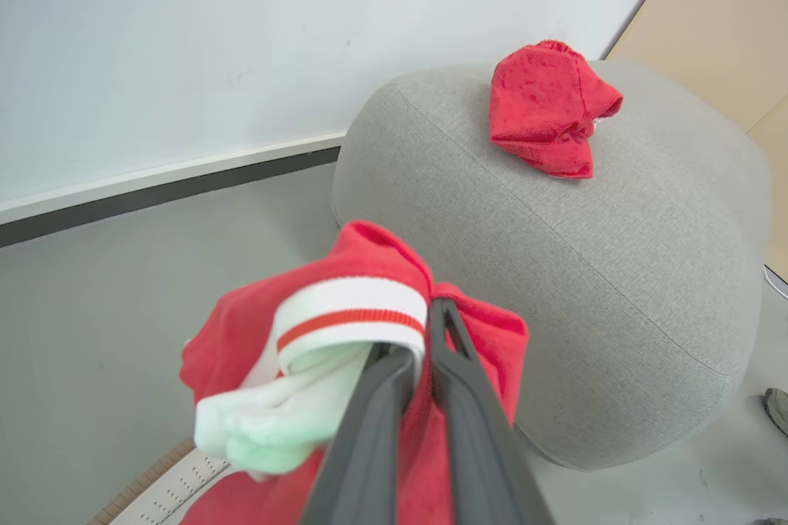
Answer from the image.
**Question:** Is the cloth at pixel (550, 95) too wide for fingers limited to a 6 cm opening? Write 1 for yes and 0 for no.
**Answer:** 1

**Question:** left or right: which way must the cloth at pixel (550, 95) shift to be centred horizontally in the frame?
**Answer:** left

